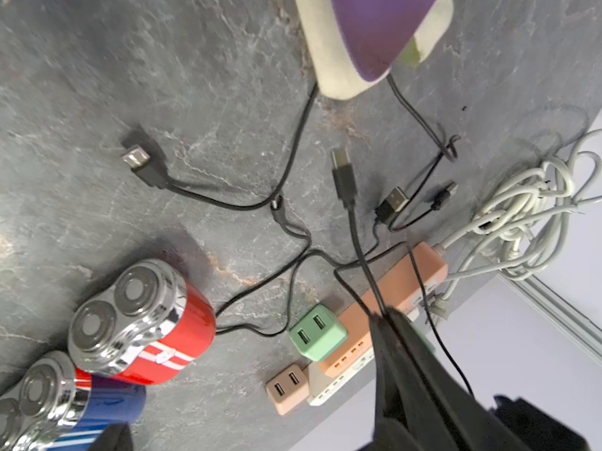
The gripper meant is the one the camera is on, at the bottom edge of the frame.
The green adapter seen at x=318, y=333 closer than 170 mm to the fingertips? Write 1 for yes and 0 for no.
0
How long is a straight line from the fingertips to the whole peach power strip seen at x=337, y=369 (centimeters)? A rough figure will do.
33 cm
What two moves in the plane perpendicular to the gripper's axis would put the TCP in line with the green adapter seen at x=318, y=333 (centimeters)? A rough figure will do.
right: 6 cm, down: 14 cm
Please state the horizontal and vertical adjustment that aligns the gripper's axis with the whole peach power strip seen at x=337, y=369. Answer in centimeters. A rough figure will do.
right: 10 cm, down: 22 cm
